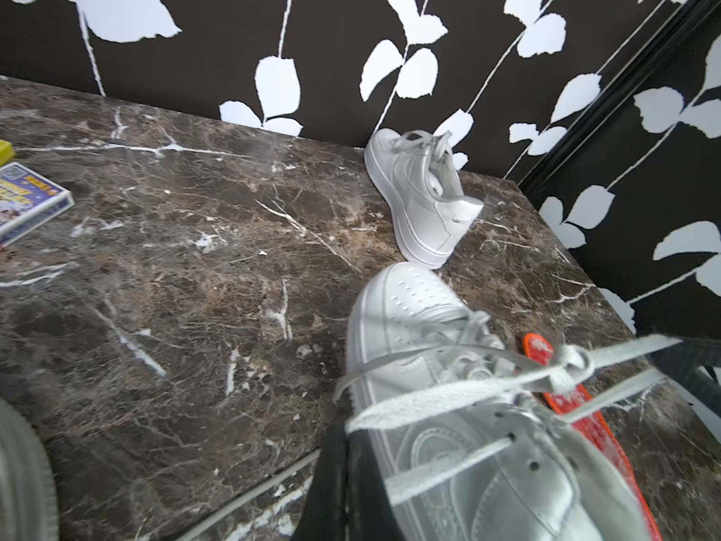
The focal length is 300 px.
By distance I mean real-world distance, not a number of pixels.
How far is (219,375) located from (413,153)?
0.366m

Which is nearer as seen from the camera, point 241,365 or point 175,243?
point 241,365

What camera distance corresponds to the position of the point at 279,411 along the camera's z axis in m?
0.266

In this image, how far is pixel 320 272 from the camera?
14.69 inches

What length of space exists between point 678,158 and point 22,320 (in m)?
0.958

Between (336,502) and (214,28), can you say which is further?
(214,28)

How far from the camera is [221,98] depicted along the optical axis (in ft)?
1.497

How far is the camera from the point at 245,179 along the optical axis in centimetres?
41.2

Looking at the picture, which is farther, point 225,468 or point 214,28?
point 214,28

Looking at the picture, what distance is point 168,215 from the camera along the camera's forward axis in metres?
0.330

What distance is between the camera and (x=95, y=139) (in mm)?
347

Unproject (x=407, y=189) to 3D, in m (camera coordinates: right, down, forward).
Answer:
(0.066, -0.110, 0.443)

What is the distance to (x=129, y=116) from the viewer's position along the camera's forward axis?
0.391m

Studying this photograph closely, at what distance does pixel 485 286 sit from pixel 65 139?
0.589 metres

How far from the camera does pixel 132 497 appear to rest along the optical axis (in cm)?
19.8

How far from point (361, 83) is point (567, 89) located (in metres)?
0.451

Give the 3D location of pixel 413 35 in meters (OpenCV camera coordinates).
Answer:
(0.082, -0.347, 0.476)
